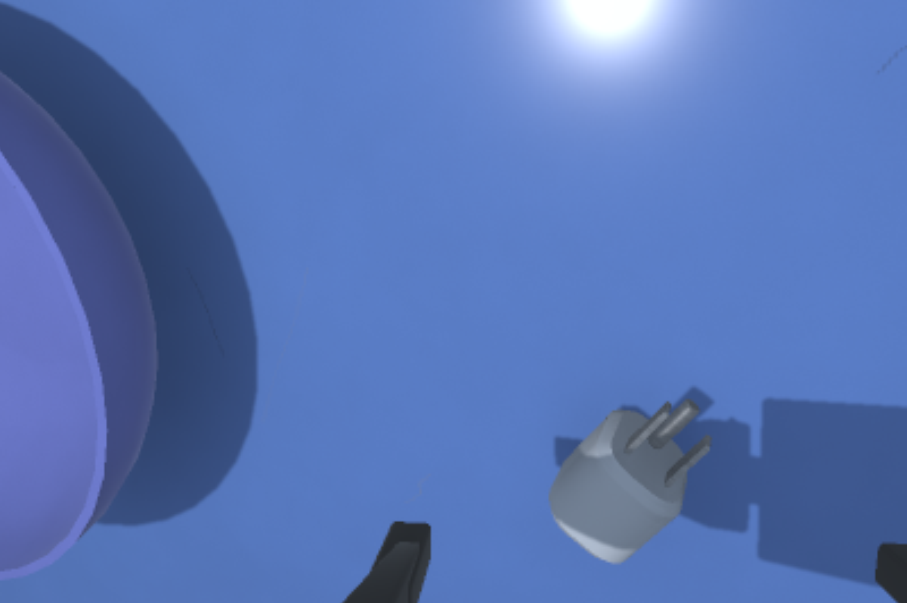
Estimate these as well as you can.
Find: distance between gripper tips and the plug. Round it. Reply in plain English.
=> Measured at the fingertips, my distance to the plug is 3cm.
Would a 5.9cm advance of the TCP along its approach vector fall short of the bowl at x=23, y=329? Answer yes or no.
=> Yes
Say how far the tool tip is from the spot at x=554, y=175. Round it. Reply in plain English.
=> The spot at x=554, y=175 sits 10cm from the gripper's fingertips.
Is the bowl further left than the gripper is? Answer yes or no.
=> Yes
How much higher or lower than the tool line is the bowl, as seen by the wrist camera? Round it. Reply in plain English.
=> In the wrist camera image, the vertical offset of the bowl from the gripper's pointing line is 3cm up.
